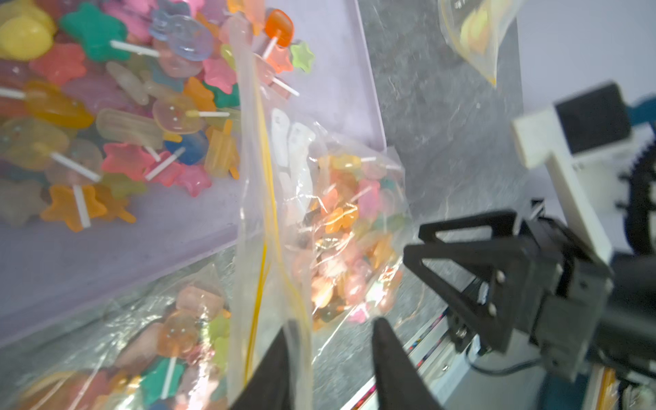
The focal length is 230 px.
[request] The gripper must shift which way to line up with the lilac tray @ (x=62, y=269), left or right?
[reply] Left
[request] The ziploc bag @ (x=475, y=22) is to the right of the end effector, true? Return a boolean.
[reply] True
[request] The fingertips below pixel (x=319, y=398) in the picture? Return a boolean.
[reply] False
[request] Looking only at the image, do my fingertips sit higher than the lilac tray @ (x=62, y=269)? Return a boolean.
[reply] False
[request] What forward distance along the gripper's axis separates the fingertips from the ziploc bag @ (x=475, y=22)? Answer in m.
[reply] 0.263 m
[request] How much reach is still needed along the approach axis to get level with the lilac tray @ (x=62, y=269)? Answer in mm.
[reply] 28 mm
